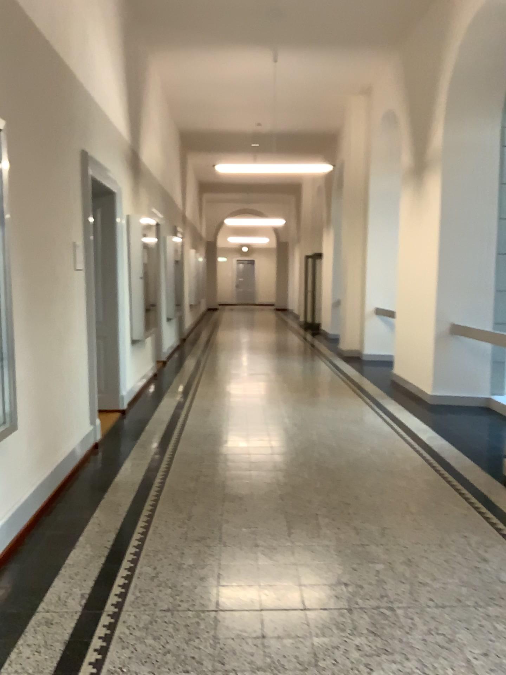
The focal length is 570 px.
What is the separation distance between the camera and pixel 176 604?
257 cm

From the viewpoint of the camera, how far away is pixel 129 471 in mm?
4250

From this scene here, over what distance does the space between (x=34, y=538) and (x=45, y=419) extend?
0.76m

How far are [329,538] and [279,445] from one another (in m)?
1.70

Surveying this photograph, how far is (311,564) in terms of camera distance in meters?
2.93

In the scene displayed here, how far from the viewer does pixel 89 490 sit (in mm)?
3885

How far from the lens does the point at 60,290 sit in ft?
13.1

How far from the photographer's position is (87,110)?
476 centimetres

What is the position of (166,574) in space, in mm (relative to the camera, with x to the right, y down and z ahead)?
(-437, 1186, 2814)

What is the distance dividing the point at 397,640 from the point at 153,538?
1.46 m

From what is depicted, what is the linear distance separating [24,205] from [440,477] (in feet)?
11.0

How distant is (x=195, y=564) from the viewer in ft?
9.58

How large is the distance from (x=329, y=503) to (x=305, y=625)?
1.31 metres

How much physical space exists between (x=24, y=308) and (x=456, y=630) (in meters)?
2.72

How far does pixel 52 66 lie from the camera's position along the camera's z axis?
3.84m

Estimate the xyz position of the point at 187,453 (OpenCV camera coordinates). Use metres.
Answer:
(-0.55, 0.98, 4.69)

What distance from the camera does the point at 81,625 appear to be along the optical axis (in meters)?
2.42

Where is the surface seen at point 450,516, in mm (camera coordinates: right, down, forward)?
(1216, 1120, 3508)
